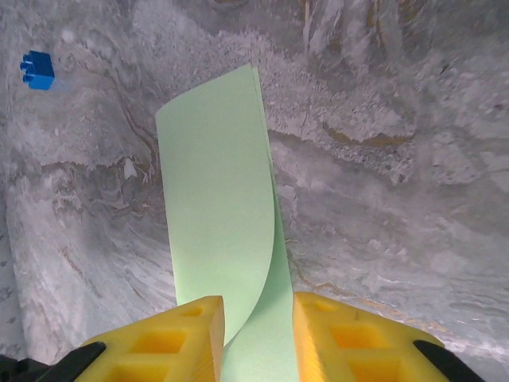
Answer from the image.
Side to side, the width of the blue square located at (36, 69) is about 3.5 cm.
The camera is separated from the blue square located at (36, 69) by 35.3 cm.
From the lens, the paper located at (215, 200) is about 20.0 cm away.
